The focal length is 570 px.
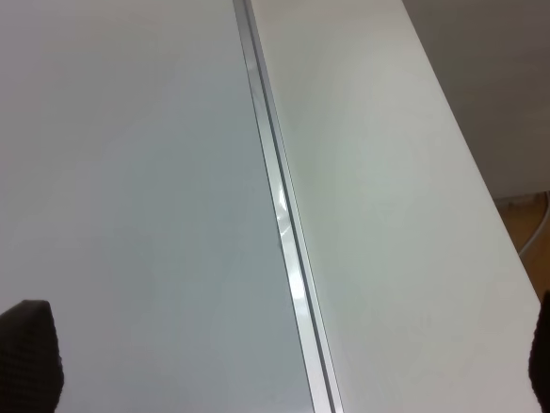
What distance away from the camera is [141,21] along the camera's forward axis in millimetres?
565

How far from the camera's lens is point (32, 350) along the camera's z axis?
0.107m

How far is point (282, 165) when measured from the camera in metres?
0.449

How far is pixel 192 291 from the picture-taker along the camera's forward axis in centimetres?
37.8

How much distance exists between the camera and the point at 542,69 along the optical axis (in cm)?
92.0

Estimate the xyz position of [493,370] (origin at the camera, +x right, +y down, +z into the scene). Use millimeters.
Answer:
(132, 99, 347)

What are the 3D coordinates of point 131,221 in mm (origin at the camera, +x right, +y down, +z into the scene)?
(-103, 10, 413)

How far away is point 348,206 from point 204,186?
11.0cm

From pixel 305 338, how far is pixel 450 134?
22.3 cm

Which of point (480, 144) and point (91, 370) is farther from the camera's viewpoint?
point (480, 144)

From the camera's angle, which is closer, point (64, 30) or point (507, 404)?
point (507, 404)

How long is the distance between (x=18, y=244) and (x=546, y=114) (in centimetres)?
93.2

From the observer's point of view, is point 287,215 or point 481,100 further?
point 481,100

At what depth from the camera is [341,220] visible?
1.368 ft

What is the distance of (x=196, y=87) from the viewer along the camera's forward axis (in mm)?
506

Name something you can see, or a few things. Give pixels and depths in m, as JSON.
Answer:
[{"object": "table", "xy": [386, 217], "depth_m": 0.419}]

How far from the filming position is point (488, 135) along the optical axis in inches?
41.76

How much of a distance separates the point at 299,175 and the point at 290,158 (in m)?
0.019
